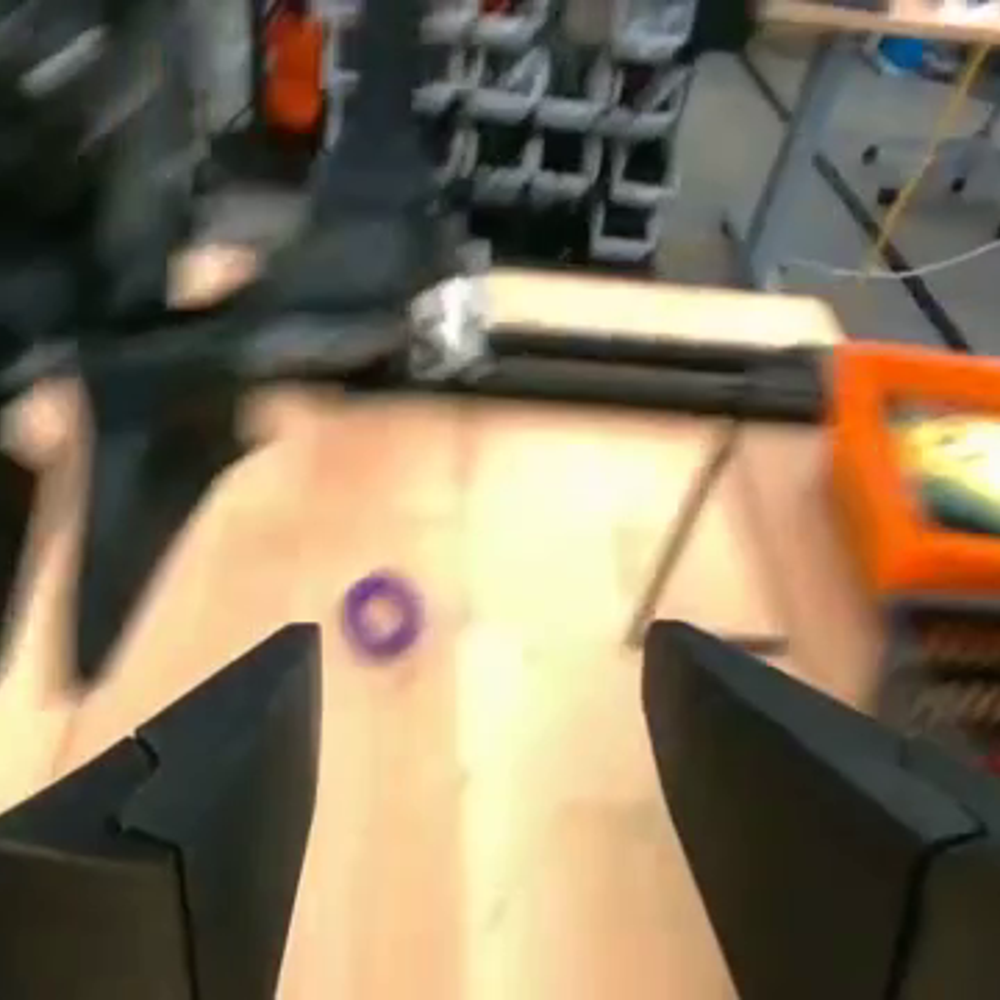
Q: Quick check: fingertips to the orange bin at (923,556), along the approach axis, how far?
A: 142 mm
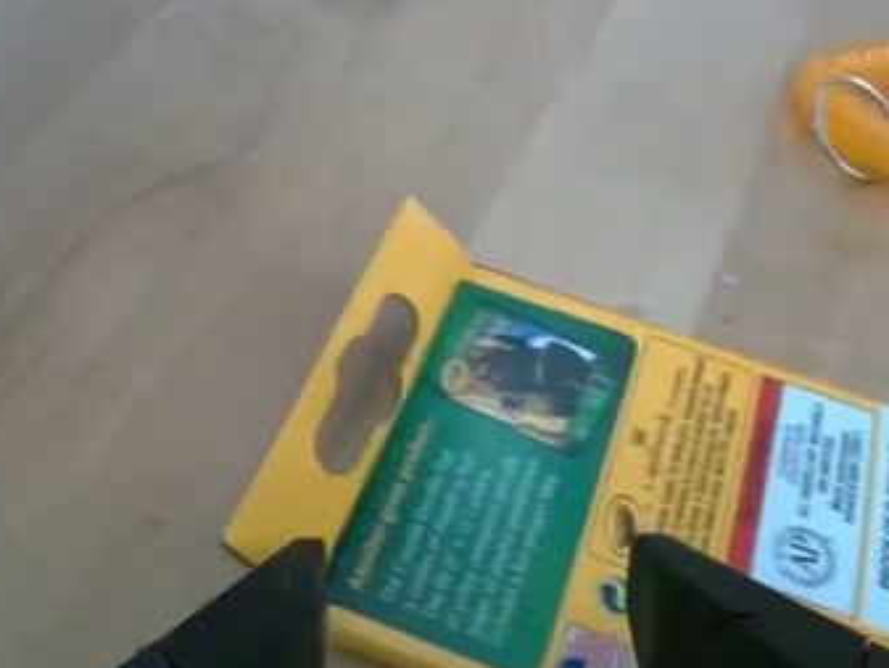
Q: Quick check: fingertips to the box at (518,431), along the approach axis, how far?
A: 31 mm
